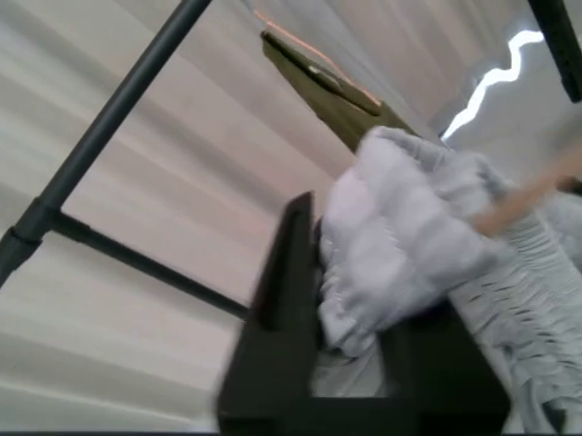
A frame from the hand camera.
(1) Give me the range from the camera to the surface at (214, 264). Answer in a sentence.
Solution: The range from the camera to the surface at (214, 264) is 1.39 m.
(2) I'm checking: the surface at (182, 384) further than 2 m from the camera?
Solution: no
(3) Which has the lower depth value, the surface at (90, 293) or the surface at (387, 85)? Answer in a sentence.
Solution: In the depth comparison of the surface at (90, 293) and the surface at (387, 85), the closer one is the surface at (90, 293).
